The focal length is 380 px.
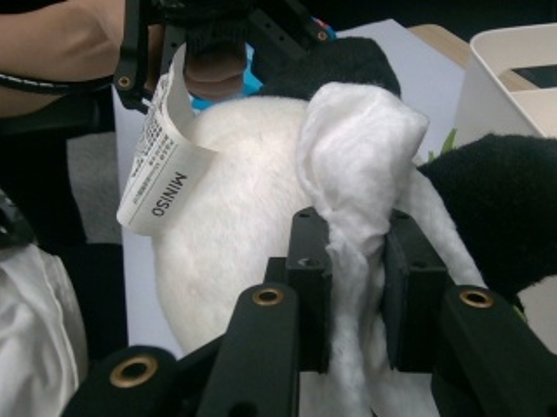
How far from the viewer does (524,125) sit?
8.85 inches

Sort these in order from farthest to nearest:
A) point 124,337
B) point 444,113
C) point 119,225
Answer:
1. point 119,225
2. point 444,113
3. point 124,337

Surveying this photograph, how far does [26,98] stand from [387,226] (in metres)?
0.411

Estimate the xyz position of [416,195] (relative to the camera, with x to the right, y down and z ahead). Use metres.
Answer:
(0.041, -0.004, 0.109)

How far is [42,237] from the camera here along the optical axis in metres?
0.593

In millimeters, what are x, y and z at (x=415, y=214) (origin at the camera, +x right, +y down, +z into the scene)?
(39, 2, 105)

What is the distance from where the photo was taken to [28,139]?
0.481m

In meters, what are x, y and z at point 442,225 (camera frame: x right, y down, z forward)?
(0.046, 0.005, 0.102)

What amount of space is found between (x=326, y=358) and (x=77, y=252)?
482 mm

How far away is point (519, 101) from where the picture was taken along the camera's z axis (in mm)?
347

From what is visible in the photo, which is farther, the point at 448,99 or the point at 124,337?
the point at 448,99

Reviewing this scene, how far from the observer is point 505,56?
31.4 centimetres

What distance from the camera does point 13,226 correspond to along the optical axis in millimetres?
1401

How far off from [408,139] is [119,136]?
0.481 m

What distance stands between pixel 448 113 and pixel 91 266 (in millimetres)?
482

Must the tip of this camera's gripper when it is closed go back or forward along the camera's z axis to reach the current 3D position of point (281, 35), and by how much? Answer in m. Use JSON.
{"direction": "forward", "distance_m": 0.098}

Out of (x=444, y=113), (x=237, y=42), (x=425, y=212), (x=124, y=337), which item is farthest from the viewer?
(x=444, y=113)

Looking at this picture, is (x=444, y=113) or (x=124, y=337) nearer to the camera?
(x=124, y=337)

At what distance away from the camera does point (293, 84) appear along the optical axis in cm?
18.4

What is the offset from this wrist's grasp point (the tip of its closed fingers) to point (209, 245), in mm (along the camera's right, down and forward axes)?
(-39, 5, 5)

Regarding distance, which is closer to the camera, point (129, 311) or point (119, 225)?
point (129, 311)

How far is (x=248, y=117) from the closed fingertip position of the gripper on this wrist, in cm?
6.1

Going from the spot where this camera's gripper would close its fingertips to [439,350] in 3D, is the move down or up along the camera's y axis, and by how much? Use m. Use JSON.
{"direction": "down", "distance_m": 0.021}

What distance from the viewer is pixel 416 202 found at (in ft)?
0.352

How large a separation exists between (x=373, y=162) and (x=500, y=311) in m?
0.042

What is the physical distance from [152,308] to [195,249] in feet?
0.779

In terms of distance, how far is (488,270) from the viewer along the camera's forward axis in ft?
0.397
